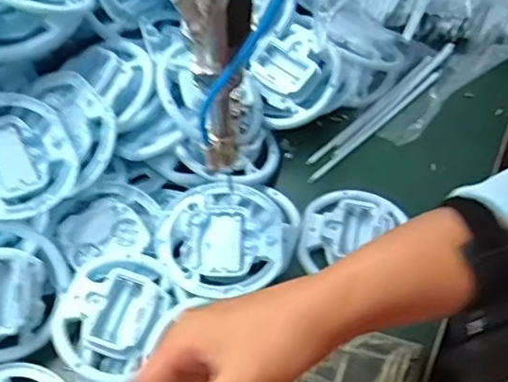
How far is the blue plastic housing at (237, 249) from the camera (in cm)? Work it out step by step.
Edge pixels: (157, 242), (295, 242)
Actual span ~ 11.6 cm
Apparent span = 295 - 157 = 138 px
Focal length ~ 570 px
Distance = focal length * actual span / apparent span = 570 * 11.6 / 138 = 47.9 cm
